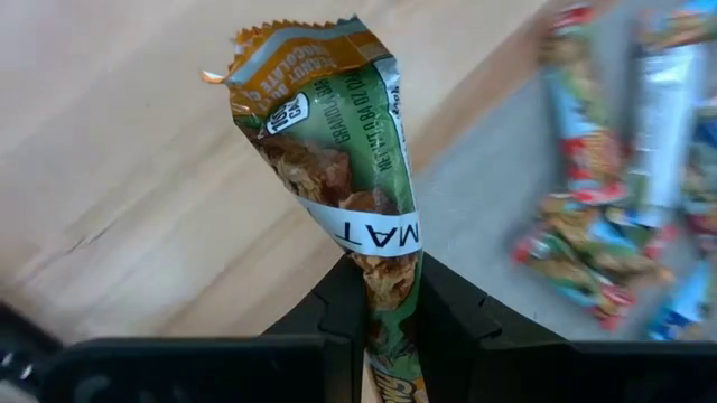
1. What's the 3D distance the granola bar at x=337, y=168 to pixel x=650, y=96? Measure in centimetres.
Around 33.6 cm, point to point.
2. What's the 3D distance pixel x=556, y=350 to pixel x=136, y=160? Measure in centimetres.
Around 21.7 cm, point to point.
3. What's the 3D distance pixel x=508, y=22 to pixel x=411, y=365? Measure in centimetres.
Around 25.3 cm, point to point.
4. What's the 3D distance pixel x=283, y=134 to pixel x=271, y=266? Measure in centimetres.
Around 16.7 cm, point to point.
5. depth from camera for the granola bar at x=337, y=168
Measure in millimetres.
Looks like 71 mm.
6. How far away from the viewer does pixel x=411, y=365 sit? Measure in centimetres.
About 8.5 cm from the camera.
